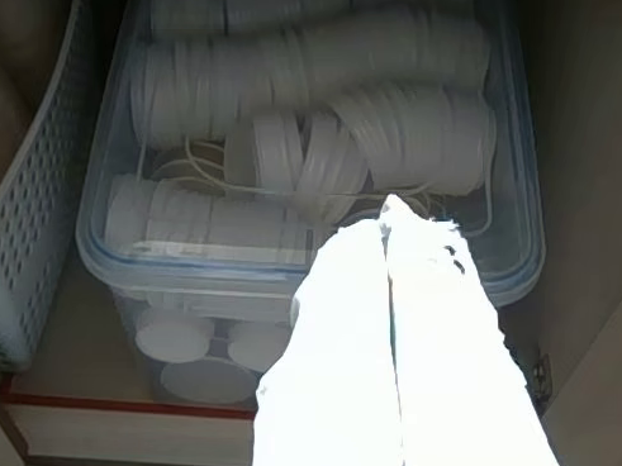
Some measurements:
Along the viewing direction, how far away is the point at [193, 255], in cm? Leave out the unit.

52.3

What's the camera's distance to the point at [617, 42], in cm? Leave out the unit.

49.1

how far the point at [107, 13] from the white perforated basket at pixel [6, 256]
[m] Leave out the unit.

0.266

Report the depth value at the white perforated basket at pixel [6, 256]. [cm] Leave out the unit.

61.1

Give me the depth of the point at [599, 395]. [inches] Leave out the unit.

18.8

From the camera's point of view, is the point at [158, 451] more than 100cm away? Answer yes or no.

No.

